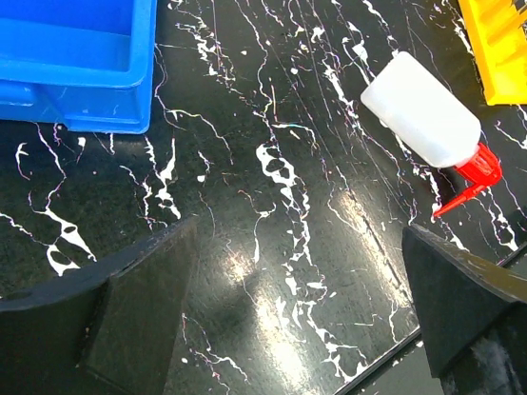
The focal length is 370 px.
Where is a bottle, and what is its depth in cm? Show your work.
Pixel: (413, 104)
Endpoints: (390, 63), (474, 196)
Size in pixels = √((474 - 390)² + (196 - 63)²) = 157 px
Real size ≈ 14.7 cm
Depth = focal length · real size / size in pixels = 370 · 14.7 / 157 = 34.6 cm
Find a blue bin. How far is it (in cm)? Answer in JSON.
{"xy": [79, 9], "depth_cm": 27.2}
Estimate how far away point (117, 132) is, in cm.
28.3
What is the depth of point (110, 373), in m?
0.083
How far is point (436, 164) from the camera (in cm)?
34.2
